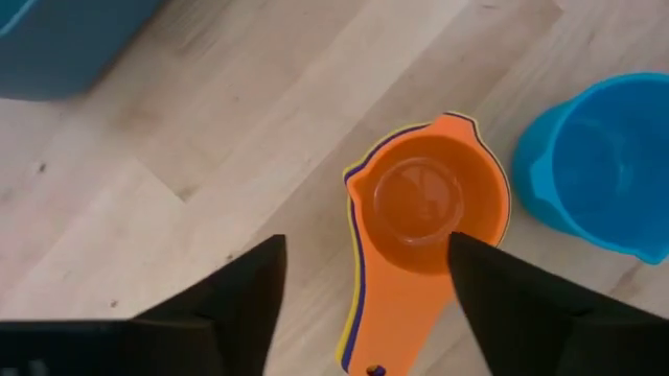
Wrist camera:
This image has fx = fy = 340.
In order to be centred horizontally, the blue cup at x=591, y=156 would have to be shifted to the left.
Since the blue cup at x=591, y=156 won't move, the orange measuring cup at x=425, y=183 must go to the right in the image to meet it.
